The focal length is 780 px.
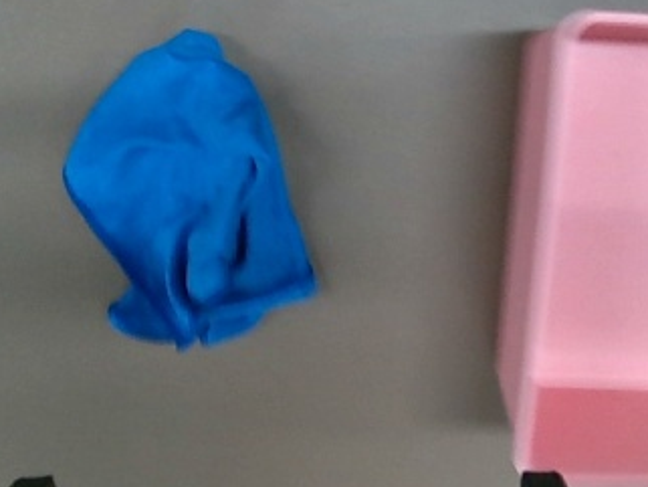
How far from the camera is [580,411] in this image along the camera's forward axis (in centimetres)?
47.4

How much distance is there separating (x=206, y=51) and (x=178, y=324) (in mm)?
158

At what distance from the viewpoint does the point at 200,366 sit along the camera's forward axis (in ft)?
1.653

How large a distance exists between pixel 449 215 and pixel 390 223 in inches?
1.40

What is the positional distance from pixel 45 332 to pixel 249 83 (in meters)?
0.208

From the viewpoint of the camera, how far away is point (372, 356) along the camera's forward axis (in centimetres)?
49.9

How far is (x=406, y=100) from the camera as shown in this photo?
45.2cm

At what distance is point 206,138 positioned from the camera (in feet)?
1.422

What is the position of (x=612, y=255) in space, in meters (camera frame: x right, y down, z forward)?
(0.177, 0.007, 0.475)

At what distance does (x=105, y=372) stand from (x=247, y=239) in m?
0.138

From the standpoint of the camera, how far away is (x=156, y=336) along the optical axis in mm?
479

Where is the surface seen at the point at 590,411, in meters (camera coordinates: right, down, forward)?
(0.162, 0.101, 0.475)

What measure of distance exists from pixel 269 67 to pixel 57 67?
0.405 ft

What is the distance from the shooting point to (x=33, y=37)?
44.7cm

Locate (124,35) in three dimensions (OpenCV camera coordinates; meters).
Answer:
(-0.115, -0.120, 0.446)

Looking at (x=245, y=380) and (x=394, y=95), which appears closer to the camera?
(x=394, y=95)

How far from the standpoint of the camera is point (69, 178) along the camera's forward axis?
0.458m

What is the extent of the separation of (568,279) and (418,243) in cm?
9.6

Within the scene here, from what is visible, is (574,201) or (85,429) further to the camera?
(85,429)

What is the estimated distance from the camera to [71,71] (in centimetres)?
45.2

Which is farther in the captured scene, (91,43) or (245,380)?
(245,380)
